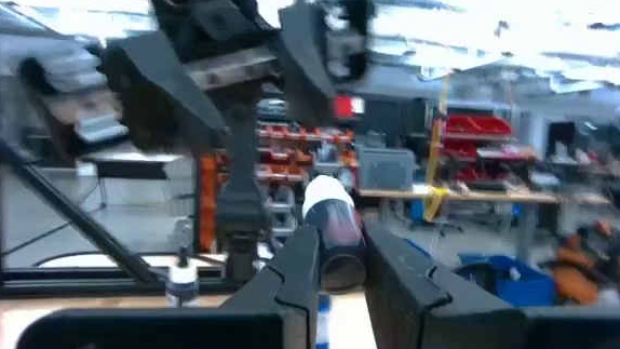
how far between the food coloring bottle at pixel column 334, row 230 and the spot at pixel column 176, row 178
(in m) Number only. 2.6
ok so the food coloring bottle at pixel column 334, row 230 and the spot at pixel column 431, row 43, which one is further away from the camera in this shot spot at pixel column 431, row 43
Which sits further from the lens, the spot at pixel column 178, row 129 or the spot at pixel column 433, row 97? spot at pixel column 433, row 97
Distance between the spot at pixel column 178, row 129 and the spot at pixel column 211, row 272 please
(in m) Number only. 0.5
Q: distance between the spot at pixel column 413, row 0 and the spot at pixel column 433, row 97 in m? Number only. 1.1
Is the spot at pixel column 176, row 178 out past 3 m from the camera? No.
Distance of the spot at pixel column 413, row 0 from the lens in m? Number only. 3.8
